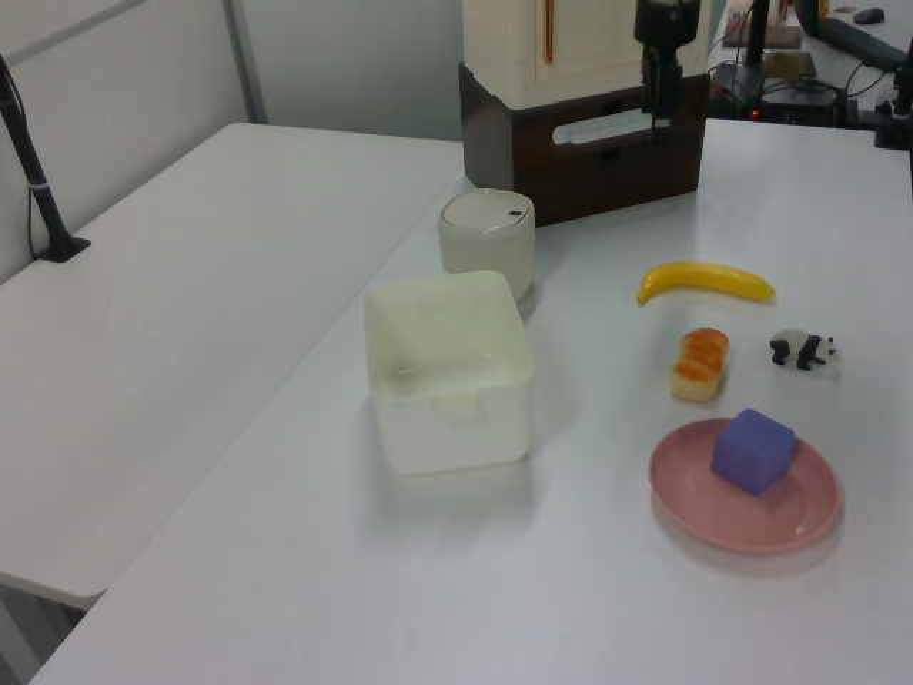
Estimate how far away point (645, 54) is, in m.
1.084
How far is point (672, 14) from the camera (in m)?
1.017
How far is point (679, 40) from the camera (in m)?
1.028
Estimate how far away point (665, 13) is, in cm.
100.8
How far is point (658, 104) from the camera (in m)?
1.040
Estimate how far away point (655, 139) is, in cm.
108.7
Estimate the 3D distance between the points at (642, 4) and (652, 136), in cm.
15.6
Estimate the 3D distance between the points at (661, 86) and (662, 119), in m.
0.051
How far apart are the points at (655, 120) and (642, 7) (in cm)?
13.3
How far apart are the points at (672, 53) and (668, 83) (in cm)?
4.0
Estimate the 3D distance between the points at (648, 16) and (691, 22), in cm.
5.1
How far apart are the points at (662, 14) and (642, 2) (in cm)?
3.7
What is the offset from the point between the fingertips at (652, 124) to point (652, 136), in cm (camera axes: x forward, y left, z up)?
-4.2, 1.0, -2.5
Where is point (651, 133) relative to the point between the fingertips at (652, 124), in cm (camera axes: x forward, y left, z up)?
-4.5, 1.2, -2.2
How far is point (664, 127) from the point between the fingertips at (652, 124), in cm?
6.0
